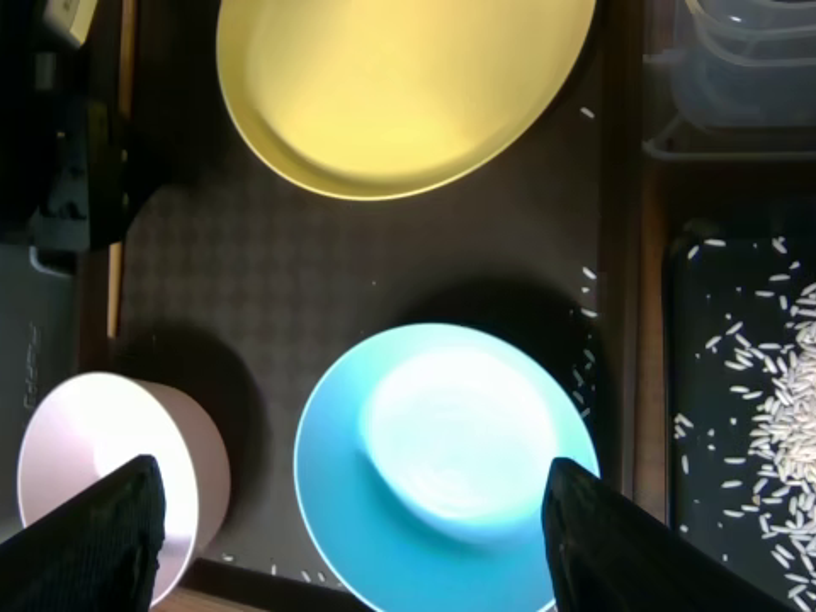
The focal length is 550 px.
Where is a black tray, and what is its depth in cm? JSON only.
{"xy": [714, 483], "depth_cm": 21.7}
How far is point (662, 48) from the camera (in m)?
0.229
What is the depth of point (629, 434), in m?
0.228
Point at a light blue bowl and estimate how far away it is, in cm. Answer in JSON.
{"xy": [446, 459], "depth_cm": 25.4}
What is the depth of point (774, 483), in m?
0.210
